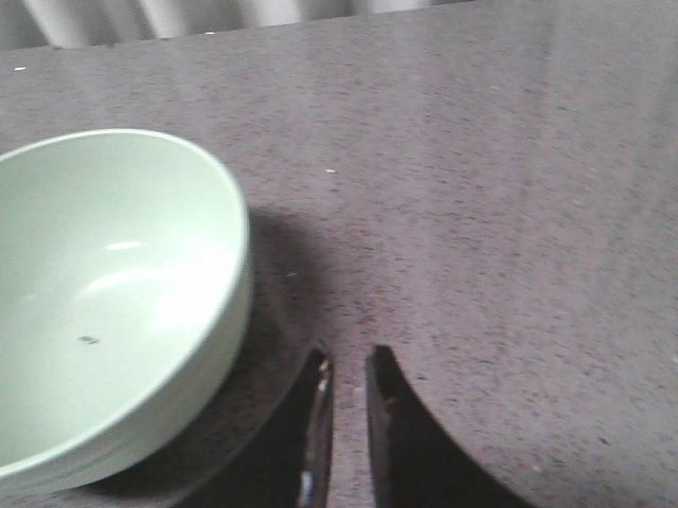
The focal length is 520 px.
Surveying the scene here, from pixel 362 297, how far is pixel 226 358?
10.8 centimetres

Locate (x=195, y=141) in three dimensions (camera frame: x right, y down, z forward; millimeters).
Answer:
(-127, -87, 447)

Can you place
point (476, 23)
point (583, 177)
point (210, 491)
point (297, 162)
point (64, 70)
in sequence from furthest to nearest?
point (64, 70) → point (476, 23) → point (297, 162) → point (583, 177) → point (210, 491)

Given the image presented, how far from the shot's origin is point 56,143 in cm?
29.9

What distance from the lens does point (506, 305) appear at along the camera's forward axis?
0.985 ft

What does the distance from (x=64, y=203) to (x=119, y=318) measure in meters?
0.077

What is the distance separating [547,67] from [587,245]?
7.96 inches

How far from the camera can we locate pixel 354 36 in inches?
20.97

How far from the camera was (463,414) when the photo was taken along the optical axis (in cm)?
26.2

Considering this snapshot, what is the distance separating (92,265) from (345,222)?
0.546ft

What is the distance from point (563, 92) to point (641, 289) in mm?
197

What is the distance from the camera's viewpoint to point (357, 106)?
451mm

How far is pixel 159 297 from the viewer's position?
33.0 centimetres

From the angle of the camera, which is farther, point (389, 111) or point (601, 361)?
point (389, 111)

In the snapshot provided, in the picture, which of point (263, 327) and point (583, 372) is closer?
point (583, 372)

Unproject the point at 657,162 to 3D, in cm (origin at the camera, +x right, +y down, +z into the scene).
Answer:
(21.6, -5.5, 35.9)

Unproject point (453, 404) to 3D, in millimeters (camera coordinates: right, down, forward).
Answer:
(57, 83, 266)

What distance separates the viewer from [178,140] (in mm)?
283

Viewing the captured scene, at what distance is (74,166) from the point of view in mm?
307

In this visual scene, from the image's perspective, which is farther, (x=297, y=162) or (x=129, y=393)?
(x=297, y=162)

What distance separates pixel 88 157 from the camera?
0.998 feet

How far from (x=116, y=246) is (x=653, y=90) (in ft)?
1.360

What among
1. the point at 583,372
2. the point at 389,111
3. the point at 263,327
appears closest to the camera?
the point at 583,372
